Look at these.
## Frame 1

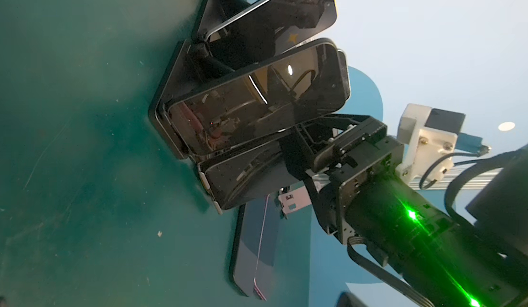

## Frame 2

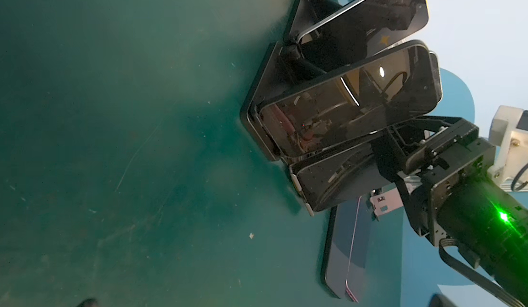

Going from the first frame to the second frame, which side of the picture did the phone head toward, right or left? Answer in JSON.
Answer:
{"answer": "right"}
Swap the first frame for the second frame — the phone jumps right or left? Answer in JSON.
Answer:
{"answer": "right"}
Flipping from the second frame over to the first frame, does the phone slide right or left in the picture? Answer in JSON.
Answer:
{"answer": "left"}
